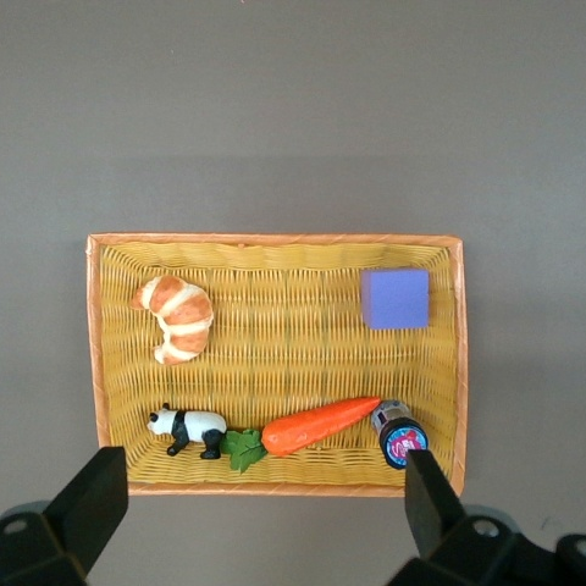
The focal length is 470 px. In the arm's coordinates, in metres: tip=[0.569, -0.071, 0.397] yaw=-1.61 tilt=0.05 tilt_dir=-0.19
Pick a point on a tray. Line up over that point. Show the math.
Tray: pixel (280, 342)
Spot straight below the gripper: (285, 336)
Offset right in the picture ≈ -0.007 m
Offset up in the picture ≈ -0.006 m
Picture right, in the arm's axes = (cos(yaw), sin(yaw)) = (cos(-1.61), sin(-1.61)) = (-0.039, -0.999)
Picture up, in the arm's axes = (-sin(yaw), cos(yaw)) = (0.999, -0.039)
Move = offset right * picture right + offset up * picture up = -0.007 * (-0.039, -0.999) + (-0.006) * (0.999, -0.039) = (-0.006, 0.007) m
Goal = tip + move = (0.569, -0.071) + (-0.006, 0.007) = (0.563, -0.064) m
Distance to move = sqrt((-0.006)^2 + 0.007^2) = 0.009 m
Lined up before the move (within 0.02 m)? 0.009 < 0.02, so yes
